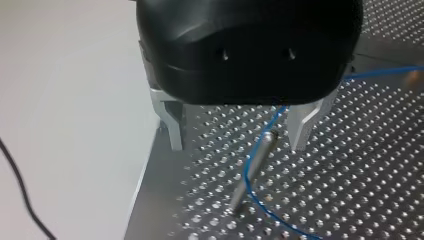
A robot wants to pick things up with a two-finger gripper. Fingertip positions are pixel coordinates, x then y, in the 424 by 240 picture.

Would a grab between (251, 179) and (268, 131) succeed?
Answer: Yes

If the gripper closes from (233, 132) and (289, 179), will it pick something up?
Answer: Yes

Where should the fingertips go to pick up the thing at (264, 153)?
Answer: [[243, 143], [281, 162]]

